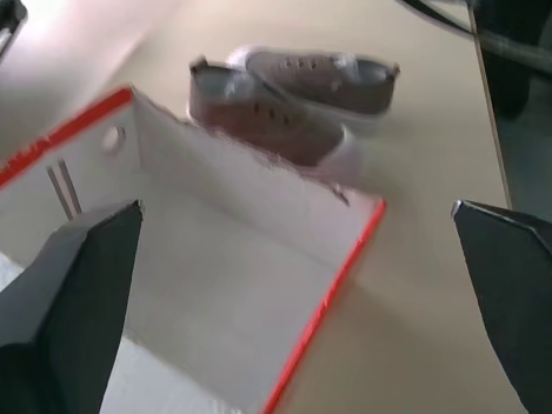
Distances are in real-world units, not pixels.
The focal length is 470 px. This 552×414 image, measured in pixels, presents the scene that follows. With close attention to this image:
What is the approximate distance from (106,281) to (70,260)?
11 mm

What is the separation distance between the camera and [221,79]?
1.212 feet

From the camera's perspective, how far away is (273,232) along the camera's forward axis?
33.9cm

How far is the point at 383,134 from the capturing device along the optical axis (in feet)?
1.419

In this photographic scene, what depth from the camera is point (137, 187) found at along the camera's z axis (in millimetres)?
362

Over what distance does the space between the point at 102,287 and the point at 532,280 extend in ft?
0.237

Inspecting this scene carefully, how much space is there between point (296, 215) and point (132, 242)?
0.220 metres

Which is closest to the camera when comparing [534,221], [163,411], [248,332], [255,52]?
[534,221]

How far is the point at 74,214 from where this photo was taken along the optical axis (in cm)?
32.8

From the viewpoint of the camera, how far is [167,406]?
18.4cm

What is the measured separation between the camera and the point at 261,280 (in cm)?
31.5

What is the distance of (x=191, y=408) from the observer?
0.183 metres

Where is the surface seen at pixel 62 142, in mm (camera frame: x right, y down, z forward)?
(-139, -42, 296)

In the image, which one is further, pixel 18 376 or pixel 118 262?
pixel 118 262

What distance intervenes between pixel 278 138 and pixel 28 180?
0.588 feet

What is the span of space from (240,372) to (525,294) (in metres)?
0.220

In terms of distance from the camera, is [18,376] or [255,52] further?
[255,52]

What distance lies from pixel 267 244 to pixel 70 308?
27.0 centimetres

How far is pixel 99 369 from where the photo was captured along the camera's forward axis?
7.8 centimetres

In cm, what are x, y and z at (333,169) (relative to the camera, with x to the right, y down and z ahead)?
(4.5, -2.9, 36.9)

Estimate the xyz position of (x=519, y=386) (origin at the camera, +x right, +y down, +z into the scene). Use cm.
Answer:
(4.1, 3.1, 8.0)

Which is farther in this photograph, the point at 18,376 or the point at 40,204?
the point at 40,204

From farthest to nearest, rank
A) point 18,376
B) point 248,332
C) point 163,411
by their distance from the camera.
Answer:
point 248,332 → point 163,411 → point 18,376
